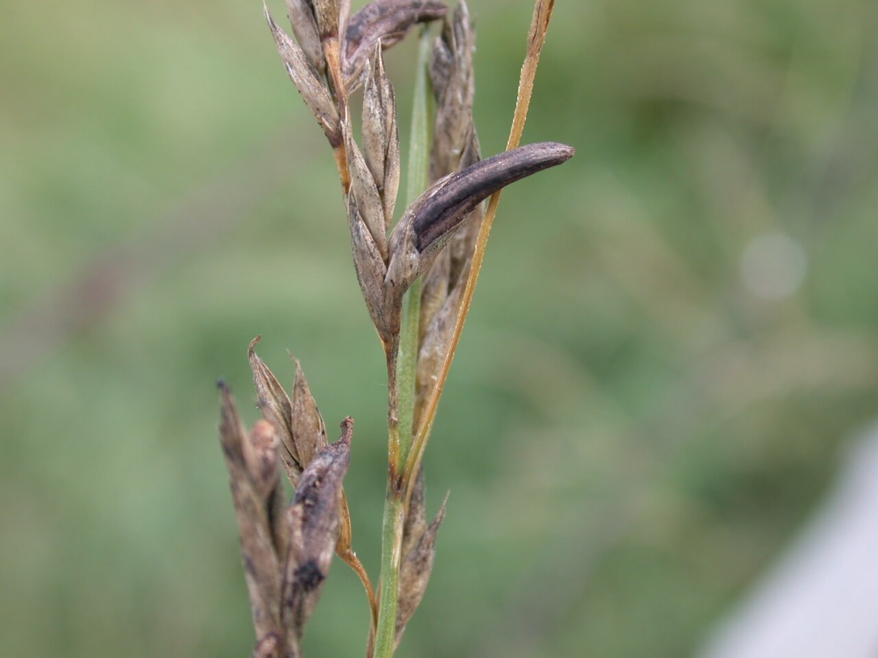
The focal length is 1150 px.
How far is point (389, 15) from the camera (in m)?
0.08
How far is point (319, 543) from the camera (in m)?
0.06
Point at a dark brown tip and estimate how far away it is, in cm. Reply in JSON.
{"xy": [480, 187], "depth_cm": 6.9}
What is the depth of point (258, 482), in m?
0.06
